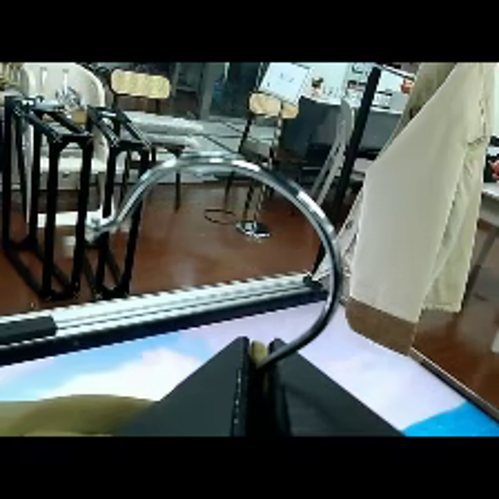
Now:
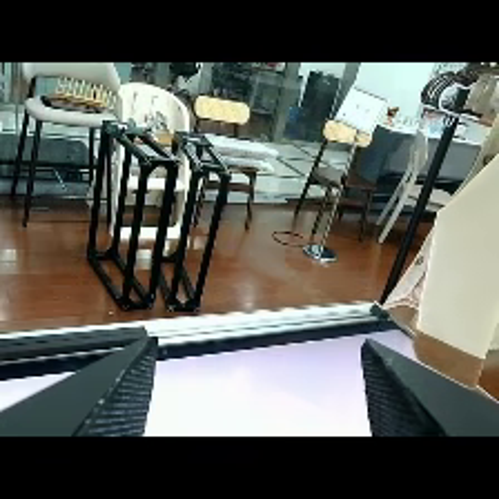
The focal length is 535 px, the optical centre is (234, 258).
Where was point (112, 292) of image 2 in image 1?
[31, 284]
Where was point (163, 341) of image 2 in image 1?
[75, 330]
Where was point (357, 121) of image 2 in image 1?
[282, 91]
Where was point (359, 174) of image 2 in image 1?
[288, 148]
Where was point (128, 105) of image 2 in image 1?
[35, 81]
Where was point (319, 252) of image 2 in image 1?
[253, 229]
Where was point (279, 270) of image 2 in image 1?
[212, 249]
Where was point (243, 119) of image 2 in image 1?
[165, 94]
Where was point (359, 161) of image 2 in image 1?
[287, 134]
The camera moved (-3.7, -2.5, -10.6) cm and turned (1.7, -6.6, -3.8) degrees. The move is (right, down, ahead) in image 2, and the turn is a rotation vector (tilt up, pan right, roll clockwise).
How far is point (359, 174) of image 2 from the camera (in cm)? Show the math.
In image 1: (288, 148)
Lens distortion: small
With the camera's turn undone = (288, 148) rotated by (-1.7, 6.6, 3.8) degrees = (358, 168)
Disparity in y = 168 - 174 = -6 px, too small to triangulate
Estimated depth ~ 399.0 cm
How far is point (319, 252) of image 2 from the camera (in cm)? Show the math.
In image 1: (253, 229)
Lens distortion: small
With the camera's turn undone = (253, 229) rotated by (-1.7, 6.6, 3.8) degrees = (317, 248)
Disparity in y = 248 - 252 = -4 px, too small to triangulate
Estimated depth ~ 346.0 cm
